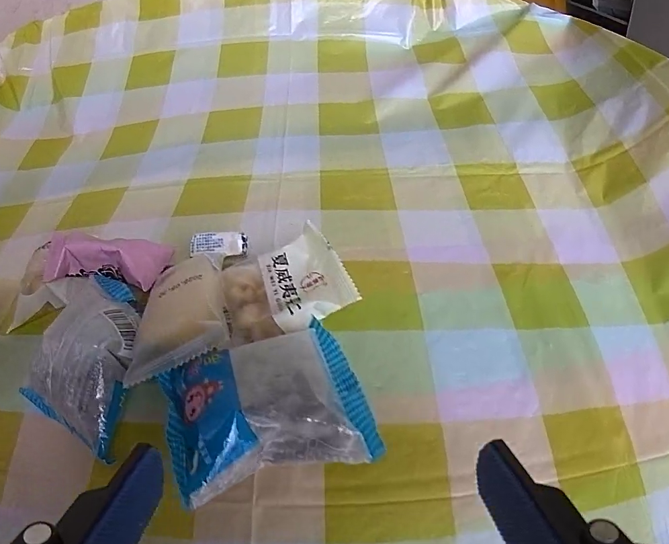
- Estimate the camera's range to the blue cartoon packet at 206,424.
- 0.137 metres
- The beige packet at 183,315 and the table at 458,174: which of them is farther from the lens?
- the table
- how far away is the point at 325,146 from the camera in this shot
- 0.363 metres
- How far back from the lens is the point at 243,274?
- 0.223 metres
